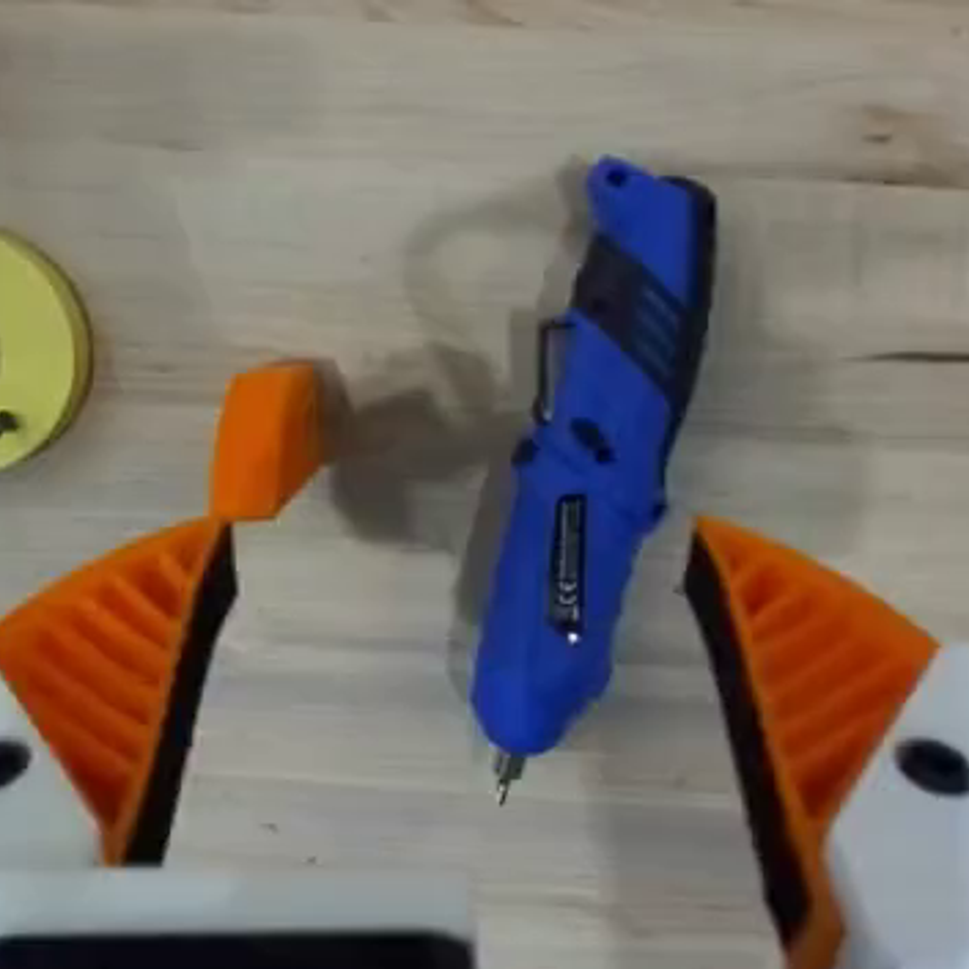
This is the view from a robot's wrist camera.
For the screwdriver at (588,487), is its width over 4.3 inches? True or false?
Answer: False
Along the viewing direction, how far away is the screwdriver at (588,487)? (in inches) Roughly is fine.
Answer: Roughly 13 inches
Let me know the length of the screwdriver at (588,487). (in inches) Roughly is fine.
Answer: Roughly 8 inches
